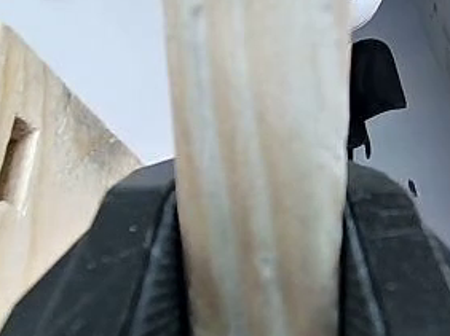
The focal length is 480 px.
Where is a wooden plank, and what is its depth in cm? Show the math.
Pixel: (256, 23)
Opposite edges: (177, 182), (343, 180)
Apparent size = √((343 - 177)² + (182 - 180)²) = 166 px
True size ≈ 2.3 cm
Depth = focal length × true size / apparent size = 480 × 2.3 / 166 = 6.7 cm
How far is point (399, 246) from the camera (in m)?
0.062
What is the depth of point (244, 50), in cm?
6.3
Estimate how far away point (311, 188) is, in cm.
6.5
